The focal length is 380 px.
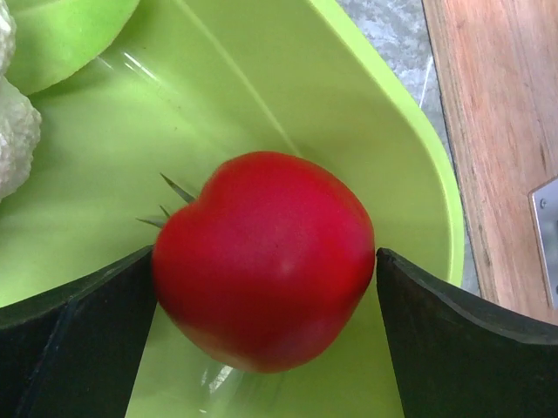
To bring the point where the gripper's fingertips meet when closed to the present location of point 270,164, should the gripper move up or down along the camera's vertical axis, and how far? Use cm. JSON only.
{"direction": "up", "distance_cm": 3.3}

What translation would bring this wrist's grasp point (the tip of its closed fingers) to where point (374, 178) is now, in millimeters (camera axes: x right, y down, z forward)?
(45, -31, 11)

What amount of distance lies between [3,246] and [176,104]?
3.31 inches

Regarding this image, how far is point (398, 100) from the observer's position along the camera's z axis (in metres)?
0.131

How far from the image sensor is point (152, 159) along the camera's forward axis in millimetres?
160

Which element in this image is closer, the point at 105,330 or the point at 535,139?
the point at 105,330

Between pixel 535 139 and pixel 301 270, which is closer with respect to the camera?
pixel 301 270

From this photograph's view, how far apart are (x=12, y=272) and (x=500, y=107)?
0.312 meters

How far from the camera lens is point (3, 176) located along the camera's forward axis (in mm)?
95

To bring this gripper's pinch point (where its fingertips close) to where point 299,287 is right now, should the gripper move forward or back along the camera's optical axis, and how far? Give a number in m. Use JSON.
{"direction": "back", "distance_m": 0.036}

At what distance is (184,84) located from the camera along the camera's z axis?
158mm

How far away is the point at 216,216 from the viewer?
0.118 meters

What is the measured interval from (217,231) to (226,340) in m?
0.035

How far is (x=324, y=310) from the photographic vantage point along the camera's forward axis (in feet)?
0.387

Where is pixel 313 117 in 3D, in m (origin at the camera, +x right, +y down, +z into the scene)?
(0.014, -0.038, 0.156)

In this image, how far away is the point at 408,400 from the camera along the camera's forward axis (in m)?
0.109

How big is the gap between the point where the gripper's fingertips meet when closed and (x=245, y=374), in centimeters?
6.8

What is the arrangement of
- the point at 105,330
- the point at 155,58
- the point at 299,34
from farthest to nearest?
the point at 155,58 → the point at 299,34 → the point at 105,330

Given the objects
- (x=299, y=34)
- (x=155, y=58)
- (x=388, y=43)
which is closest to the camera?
(x=299, y=34)

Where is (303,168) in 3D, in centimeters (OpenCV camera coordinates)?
(0.9, -1.4, 13.2)

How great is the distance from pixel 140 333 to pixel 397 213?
0.108 metres

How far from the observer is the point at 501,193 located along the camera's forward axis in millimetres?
277

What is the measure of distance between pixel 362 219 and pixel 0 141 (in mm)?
108

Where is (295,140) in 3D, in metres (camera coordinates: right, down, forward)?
(0.007, -0.031, 0.172)

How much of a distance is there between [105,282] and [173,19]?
95 mm

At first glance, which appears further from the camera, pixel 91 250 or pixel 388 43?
pixel 388 43

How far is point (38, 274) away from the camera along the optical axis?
0.463 feet
